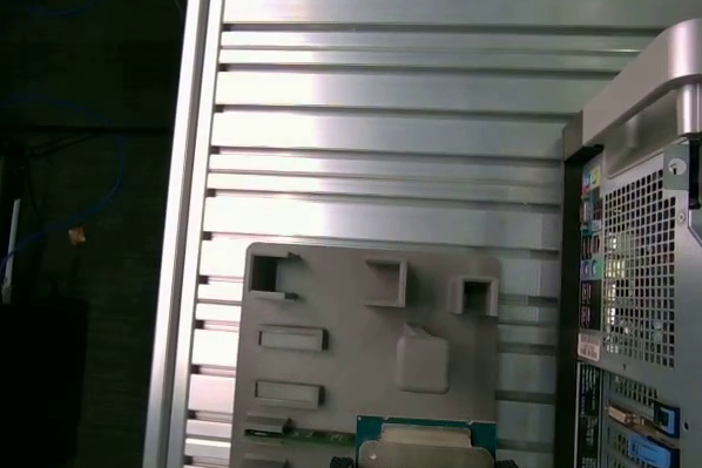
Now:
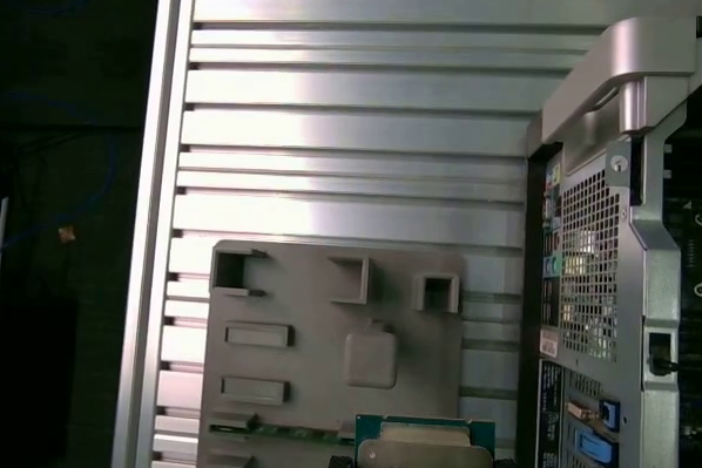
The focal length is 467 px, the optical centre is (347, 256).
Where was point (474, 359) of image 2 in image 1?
[510, 362]
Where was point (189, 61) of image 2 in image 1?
[219, 63]
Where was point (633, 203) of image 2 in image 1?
[691, 206]
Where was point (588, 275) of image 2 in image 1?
[637, 278]
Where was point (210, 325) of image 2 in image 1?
[243, 328]
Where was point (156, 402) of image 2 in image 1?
[187, 406]
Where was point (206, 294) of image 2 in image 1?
[237, 298]
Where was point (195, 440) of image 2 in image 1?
[228, 444]
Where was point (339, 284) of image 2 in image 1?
[374, 287]
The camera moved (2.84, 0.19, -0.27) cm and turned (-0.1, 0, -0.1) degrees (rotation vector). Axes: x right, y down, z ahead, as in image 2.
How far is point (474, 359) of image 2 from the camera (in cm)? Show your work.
In image 1: (510, 362)
Lens distortion: small
Corrected for the turn = (510, 362) rotated by (0.1, 0, 0.1) degrees = (510, 361)
Disparity in x = 510 - 474 = 36 px
Pixels from centre = 510 - 347 = 163 px
Depth = (focal length * move right - pixels from centre * move ahead) / disparity = (467 * 2.84 - 163 * (-0.27)) / 36 = (1326.28 - (-44.01)) / 36 = 1370.29 / 36 = 38.1 cm
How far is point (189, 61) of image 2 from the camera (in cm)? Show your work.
In image 1: (219, 63)
Lens distortion: small
Corrected for the turn = (219, 63) rotated by (0.1, 0, 0.1) degrees = (219, 62)
Disparity in x = 219 - 189 = 30 px
Pixels from centre = 219 - 347 = -128 px
Depth = (focal length * move right - pixels from centre * move ahead) / disparity = (467 * 2.84 - (-128) * (-0.27)) / 30 = (1326.28 - 34.56) / 30 = 1291.72 / 30 = 43.1 cm
